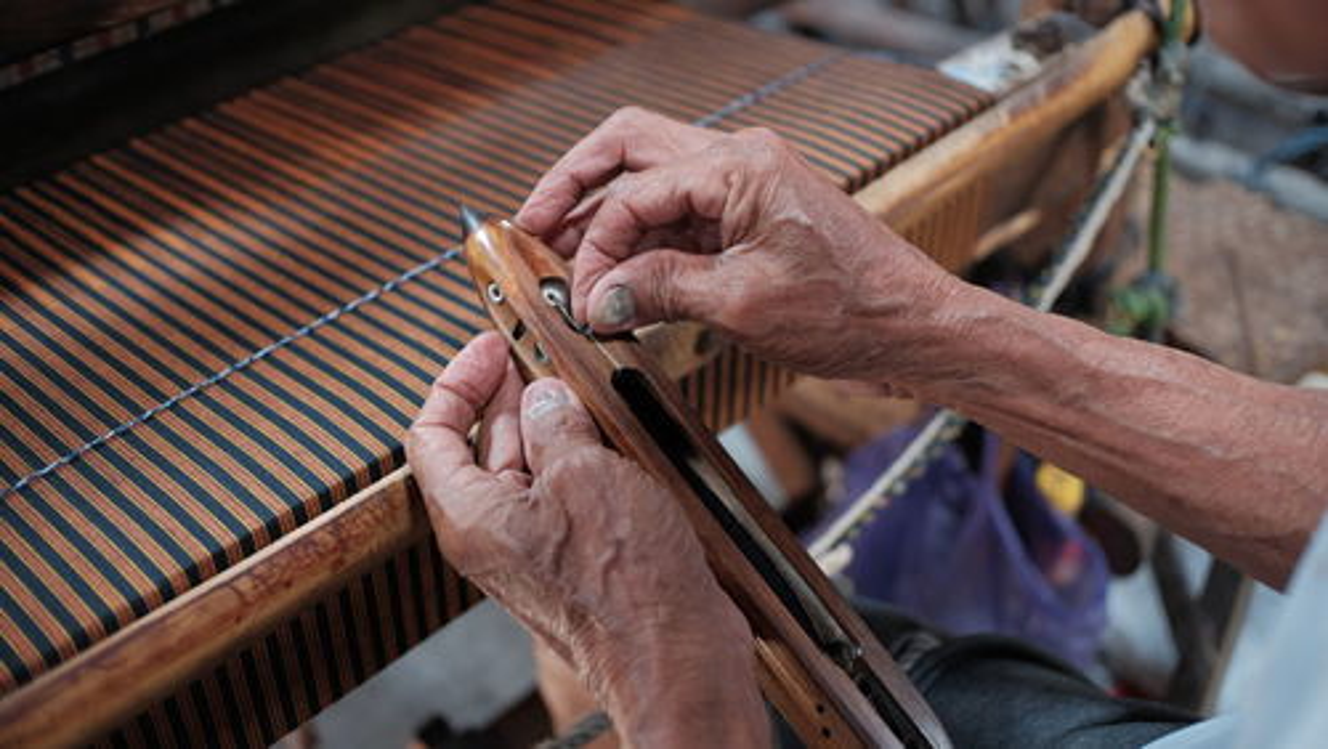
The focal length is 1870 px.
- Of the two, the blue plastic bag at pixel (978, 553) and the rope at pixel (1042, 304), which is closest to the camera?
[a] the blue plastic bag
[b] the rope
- b
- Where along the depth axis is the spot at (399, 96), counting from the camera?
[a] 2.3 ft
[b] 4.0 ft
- b
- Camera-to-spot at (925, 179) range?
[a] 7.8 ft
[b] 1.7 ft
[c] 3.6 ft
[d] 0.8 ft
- c
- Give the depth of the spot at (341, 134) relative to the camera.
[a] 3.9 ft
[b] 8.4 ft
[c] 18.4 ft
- a
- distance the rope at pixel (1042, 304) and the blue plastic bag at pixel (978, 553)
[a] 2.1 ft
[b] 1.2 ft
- b
